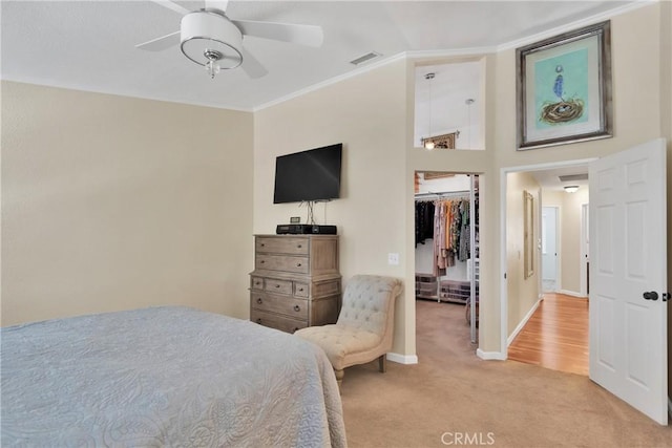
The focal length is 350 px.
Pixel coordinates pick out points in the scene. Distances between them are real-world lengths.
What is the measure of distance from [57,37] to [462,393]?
4.70 metres

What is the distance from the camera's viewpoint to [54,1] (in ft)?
8.87

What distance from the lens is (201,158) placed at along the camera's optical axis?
190 inches

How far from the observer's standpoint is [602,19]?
3.07 metres

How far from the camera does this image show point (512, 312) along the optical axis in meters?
4.46

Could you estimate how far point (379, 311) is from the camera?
343 centimetres

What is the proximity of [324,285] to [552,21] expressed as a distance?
11.0ft

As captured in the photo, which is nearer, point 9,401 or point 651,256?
point 9,401

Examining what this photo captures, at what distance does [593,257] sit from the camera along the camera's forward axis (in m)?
3.17

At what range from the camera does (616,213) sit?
292cm

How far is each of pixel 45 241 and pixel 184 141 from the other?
6.33ft

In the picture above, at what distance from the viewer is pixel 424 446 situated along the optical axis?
7.25 ft

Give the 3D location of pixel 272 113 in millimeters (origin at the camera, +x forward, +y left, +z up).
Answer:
(5020, 902, 1565)

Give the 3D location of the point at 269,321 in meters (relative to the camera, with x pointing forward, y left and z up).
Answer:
(4.20, 0.79, -1.16)

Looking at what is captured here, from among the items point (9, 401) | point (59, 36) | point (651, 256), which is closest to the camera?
point (9, 401)

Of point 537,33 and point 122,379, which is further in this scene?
point 537,33

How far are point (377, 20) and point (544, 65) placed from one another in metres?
1.69

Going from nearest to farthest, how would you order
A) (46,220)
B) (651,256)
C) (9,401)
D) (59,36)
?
(9,401) < (651,256) < (59,36) < (46,220)

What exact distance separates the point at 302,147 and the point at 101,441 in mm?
3971

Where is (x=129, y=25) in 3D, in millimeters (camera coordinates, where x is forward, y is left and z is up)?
(3033, 1770, 1702)

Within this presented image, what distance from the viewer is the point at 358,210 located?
4.05 meters

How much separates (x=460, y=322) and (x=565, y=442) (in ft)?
9.91

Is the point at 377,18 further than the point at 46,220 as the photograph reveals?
No
